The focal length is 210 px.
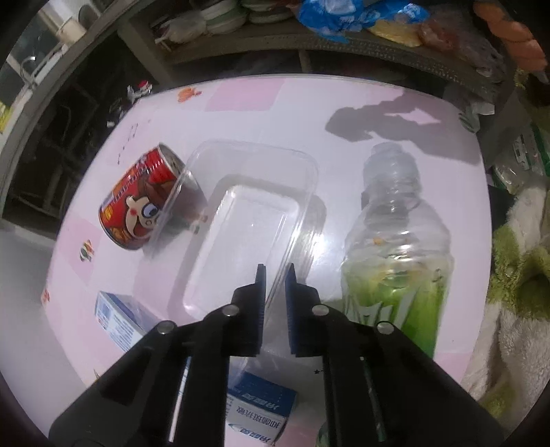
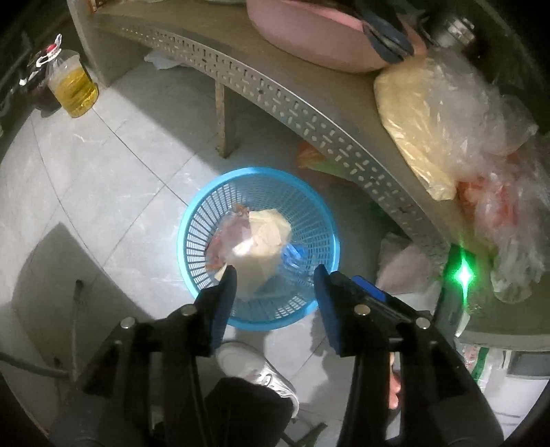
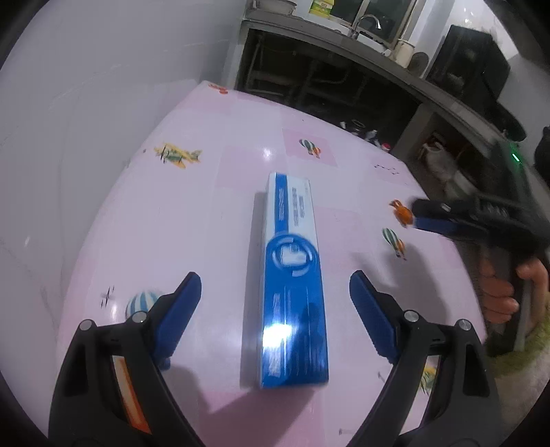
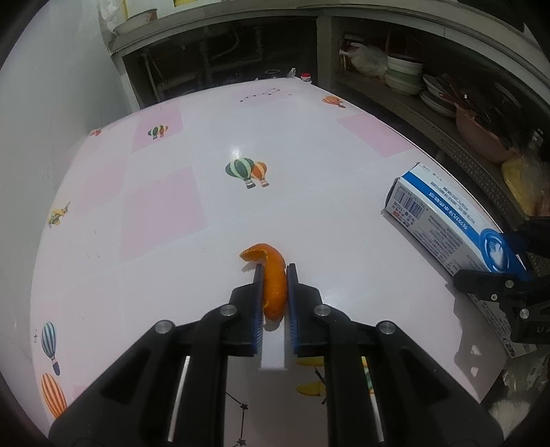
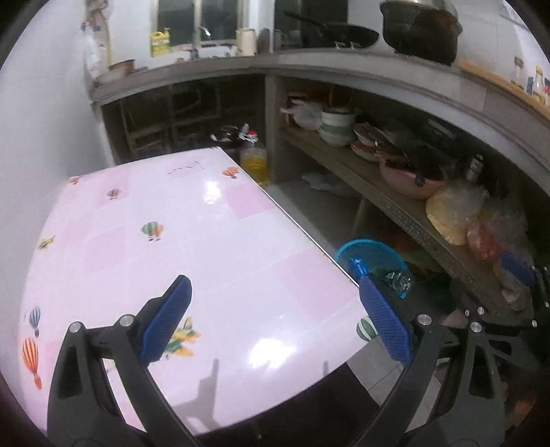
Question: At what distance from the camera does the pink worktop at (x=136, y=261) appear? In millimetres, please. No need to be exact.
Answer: 259 mm

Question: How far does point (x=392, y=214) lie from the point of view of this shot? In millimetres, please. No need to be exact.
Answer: 576 mm

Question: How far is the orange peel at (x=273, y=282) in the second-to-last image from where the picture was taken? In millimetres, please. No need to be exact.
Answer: 105 mm

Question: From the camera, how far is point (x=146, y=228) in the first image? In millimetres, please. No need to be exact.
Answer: 161 mm

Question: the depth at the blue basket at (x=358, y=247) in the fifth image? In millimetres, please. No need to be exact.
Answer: 659 mm

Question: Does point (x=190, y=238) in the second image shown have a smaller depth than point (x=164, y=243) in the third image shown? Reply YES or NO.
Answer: NO

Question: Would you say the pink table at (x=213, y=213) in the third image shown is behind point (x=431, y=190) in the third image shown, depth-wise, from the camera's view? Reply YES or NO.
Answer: NO

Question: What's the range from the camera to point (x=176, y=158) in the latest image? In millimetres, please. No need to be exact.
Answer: 528 mm

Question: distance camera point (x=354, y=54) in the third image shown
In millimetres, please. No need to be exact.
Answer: 776 mm

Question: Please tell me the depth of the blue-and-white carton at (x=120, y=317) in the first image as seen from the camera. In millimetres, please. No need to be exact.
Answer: 127 mm

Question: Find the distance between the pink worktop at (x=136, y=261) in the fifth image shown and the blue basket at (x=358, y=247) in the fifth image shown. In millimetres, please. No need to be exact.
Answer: 625 mm

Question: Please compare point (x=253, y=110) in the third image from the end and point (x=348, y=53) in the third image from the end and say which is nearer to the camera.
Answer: point (x=253, y=110) in the third image from the end

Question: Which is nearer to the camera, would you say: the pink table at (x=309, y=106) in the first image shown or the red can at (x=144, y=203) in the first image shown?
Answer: the red can

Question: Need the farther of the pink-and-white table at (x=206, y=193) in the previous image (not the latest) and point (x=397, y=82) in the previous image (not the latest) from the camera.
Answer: point (x=397, y=82) in the previous image (not the latest)

